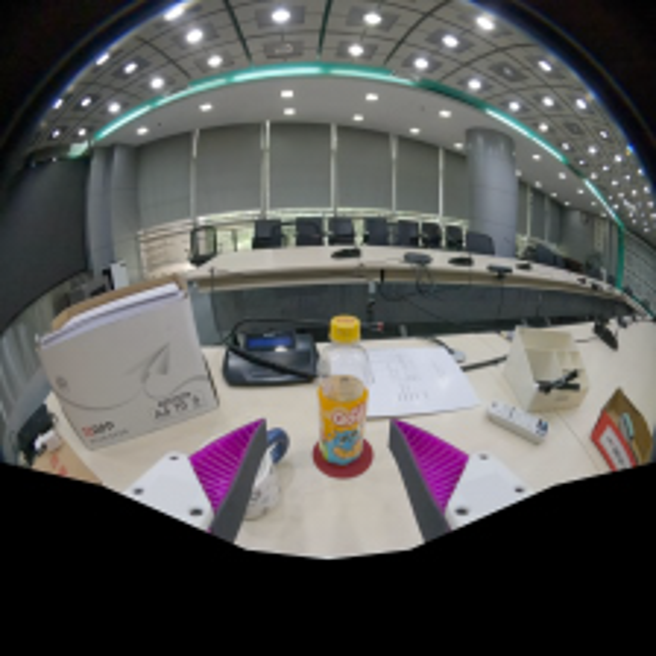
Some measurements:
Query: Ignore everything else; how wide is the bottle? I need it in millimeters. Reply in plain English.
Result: Around 52 mm, I'd say.
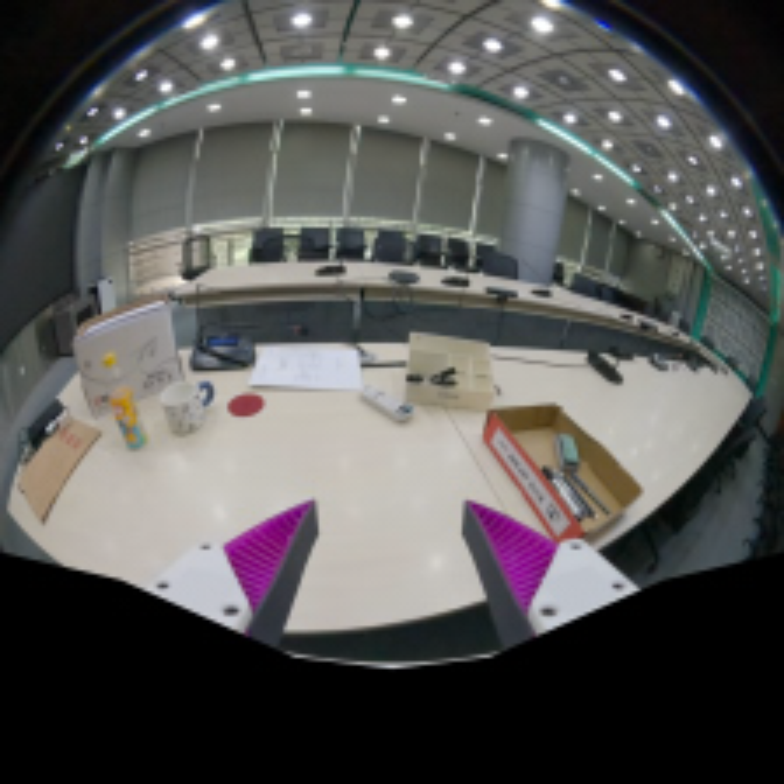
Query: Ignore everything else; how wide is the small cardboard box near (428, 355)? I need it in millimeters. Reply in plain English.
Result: Around 218 mm, I'd say.
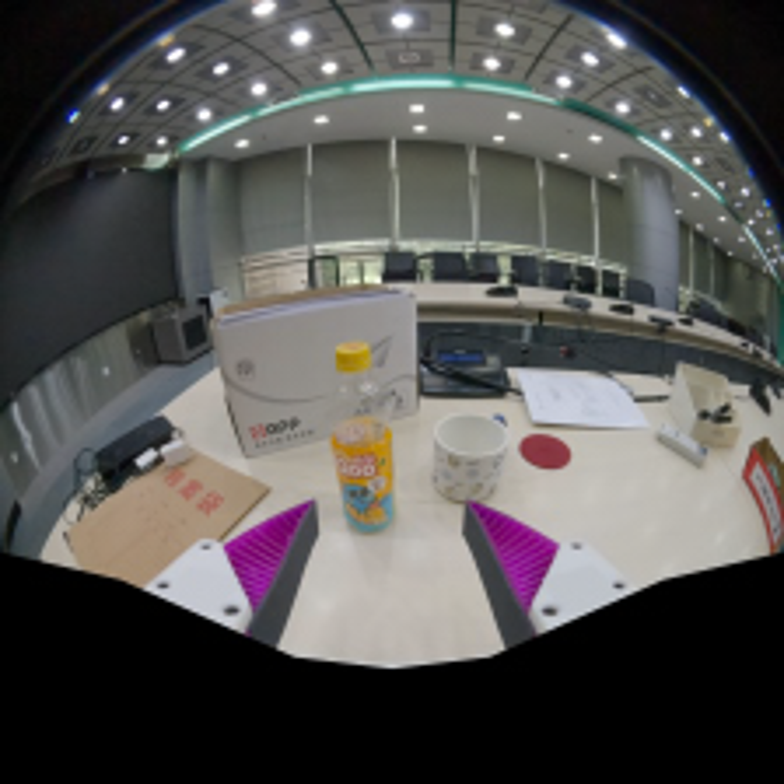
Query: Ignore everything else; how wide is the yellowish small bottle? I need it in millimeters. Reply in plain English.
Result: Around 52 mm, I'd say.
